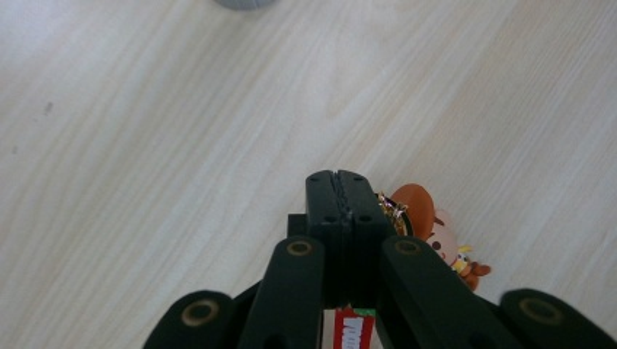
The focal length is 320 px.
By my estimate, the figure charm seen at (438, 237) is 14.8 centimeters from the camera.
From where the picture was taken, pixel (37, 218) is about 19.6 centimeters away.
The distance of the figure charm seen at (438, 237) from pixel (25, 290) is about 24.3 centimeters.
The image puts pixel (230, 103) at a depth of 19.2 centimeters.
